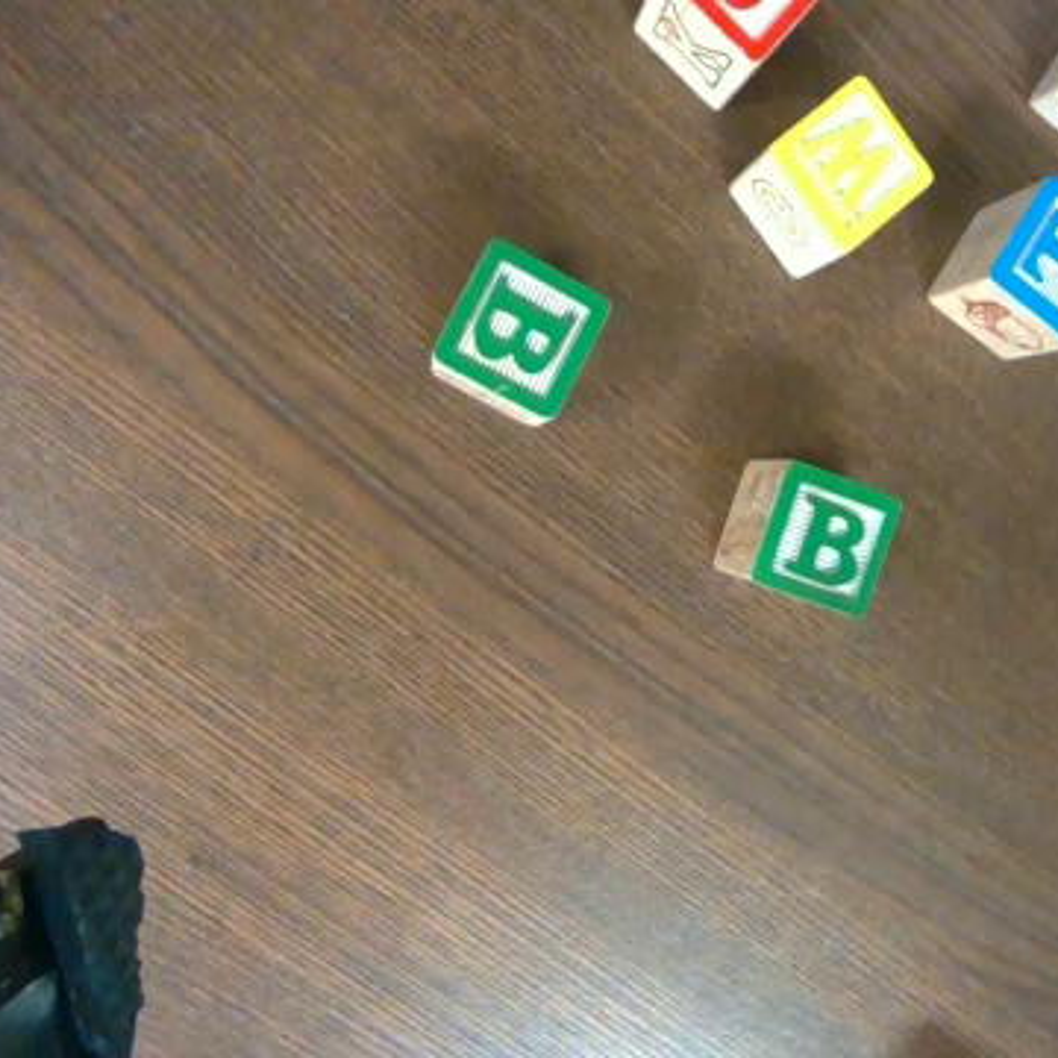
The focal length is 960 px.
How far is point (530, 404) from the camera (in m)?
0.209
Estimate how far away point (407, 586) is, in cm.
23.4
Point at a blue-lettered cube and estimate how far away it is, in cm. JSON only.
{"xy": [1041, 263], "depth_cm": 22.5}
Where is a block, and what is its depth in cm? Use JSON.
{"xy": [839, 174], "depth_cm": 21.6}
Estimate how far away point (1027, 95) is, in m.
0.255
